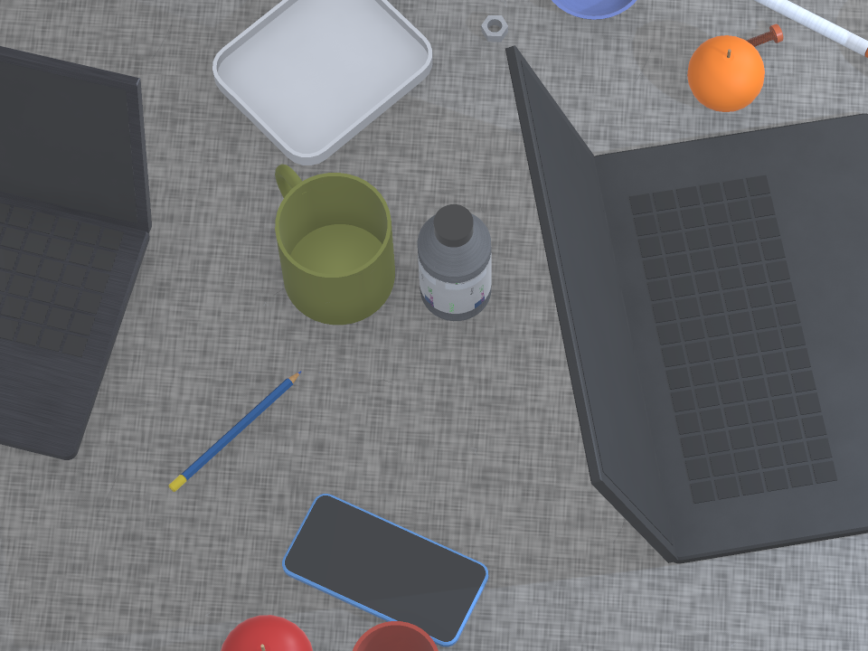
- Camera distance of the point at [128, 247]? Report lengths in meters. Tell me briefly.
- Somewhere near 2.32 metres.
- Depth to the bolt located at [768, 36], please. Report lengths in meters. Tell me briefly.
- Somewhere near 2.38 metres.
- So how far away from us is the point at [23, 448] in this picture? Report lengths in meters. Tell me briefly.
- 2.26 metres or so.
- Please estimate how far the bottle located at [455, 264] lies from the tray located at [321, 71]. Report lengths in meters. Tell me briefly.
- roughly 0.26 metres
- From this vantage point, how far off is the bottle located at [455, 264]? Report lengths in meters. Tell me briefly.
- Close to 2.22 metres.
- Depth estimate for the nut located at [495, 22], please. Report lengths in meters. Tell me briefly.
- Roughly 2.40 metres from the viewpoint.
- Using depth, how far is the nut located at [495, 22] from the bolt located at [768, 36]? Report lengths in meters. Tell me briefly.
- Around 0.22 metres, point to point.
